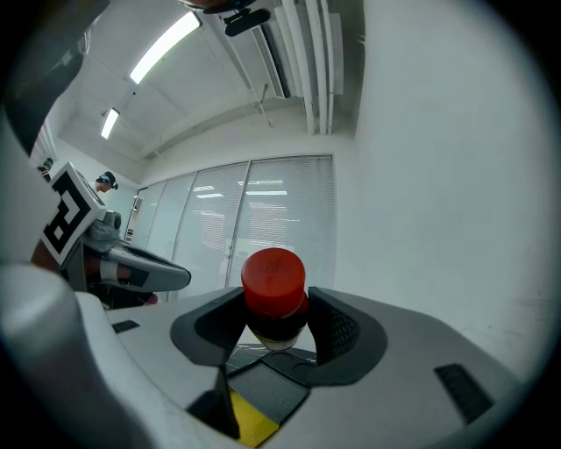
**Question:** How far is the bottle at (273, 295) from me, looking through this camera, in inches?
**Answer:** The depth is 2.5 in.

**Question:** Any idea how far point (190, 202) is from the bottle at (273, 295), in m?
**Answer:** Somewhere around 2.340 m.

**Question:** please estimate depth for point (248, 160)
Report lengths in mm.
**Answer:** It's 1761 mm away.

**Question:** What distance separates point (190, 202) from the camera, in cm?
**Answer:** Roughly 187.4 cm.

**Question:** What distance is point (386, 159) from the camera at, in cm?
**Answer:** Estimated at 69.3 cm.

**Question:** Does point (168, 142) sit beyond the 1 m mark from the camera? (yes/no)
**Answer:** Yes.

